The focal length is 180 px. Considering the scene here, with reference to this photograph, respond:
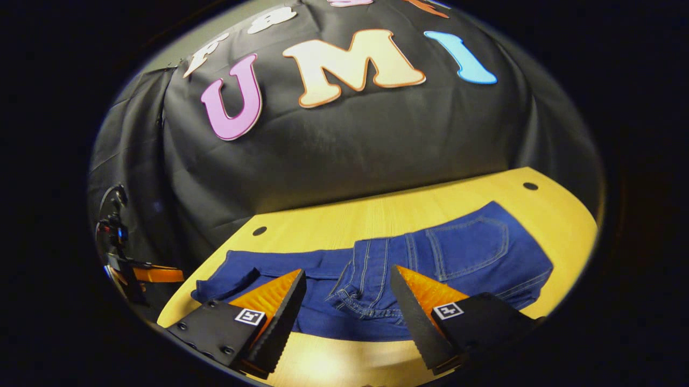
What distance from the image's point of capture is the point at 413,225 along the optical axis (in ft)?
1.203

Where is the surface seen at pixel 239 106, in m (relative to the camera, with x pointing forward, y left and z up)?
(0.406, 0.346, 0.339)

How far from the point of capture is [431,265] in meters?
0.197

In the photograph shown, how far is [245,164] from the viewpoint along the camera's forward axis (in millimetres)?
532

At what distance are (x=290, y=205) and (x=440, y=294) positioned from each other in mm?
593

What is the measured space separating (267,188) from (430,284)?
60.5 centimetres

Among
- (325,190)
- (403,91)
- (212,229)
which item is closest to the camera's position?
(403,91)

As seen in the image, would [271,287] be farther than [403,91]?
No

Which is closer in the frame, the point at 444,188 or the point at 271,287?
the point at 271,287

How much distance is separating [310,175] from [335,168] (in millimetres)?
86

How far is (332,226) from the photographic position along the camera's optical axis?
46.4 cm

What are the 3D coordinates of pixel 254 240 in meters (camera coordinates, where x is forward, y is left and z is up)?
(0.493, 0.296, -0.160)

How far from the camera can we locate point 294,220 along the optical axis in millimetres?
550

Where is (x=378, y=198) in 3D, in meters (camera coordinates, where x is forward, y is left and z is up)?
(0.533, -0.105, -0.002)

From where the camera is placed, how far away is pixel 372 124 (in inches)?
16.66

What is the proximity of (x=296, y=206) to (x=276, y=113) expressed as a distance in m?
0.376

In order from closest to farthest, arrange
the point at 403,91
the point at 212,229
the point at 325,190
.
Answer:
the point at 403,91 < the point at 325,190 < the point at 212,229

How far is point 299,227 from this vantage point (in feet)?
1.644

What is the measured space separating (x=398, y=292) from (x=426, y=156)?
442 millimetres

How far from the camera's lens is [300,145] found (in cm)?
47.9

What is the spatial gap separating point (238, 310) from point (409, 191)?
52.6 cm

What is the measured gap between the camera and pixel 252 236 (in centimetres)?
51.8
